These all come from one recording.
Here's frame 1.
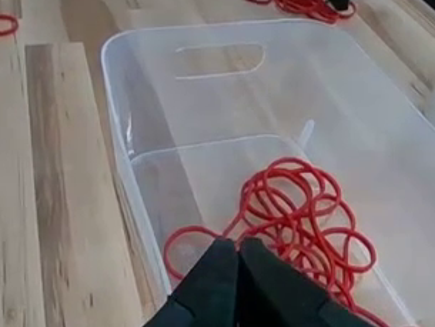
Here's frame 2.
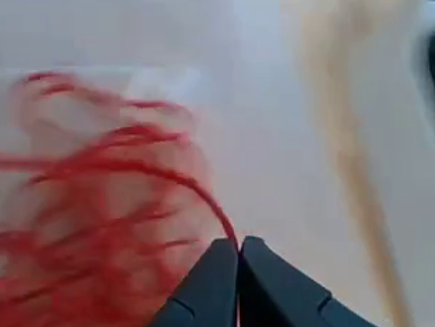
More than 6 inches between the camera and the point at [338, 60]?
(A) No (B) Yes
B
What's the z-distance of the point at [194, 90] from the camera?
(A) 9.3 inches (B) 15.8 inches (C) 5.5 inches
A
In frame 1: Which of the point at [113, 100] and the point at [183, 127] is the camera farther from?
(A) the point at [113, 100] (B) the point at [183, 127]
B
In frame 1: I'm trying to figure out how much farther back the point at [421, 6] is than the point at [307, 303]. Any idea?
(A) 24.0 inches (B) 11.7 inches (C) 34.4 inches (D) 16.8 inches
D
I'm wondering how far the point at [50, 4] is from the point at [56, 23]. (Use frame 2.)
0.4 inches
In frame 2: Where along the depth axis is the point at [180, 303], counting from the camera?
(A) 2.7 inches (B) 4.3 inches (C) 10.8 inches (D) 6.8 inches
A
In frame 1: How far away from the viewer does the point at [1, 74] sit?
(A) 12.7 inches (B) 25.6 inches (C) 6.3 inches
A
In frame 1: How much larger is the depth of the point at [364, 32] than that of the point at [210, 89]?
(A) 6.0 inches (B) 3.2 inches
A
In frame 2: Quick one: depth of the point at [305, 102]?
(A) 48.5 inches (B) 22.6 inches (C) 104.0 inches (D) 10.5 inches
D
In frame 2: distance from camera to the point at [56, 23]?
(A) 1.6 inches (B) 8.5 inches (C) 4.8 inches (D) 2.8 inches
B
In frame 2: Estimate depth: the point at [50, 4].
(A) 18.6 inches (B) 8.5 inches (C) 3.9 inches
B
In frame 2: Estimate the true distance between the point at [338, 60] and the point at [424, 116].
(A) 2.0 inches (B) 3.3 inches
B
